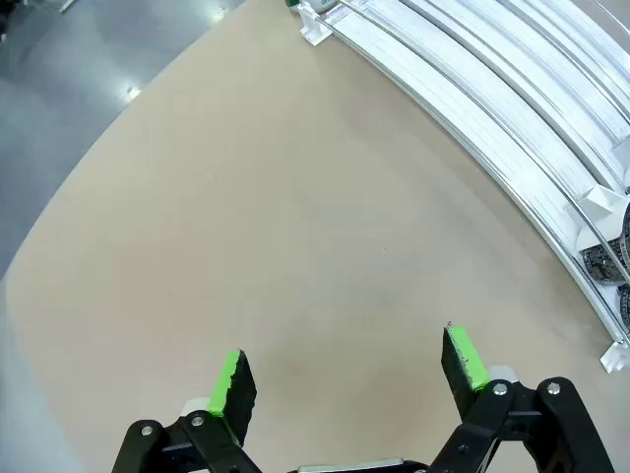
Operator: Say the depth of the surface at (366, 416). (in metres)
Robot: 0.234
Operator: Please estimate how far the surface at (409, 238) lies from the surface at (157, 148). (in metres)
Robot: 0.232
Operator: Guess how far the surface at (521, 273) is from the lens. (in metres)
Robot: 0.222
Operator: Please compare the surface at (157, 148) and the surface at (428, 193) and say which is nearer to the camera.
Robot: surface at (428, 193)
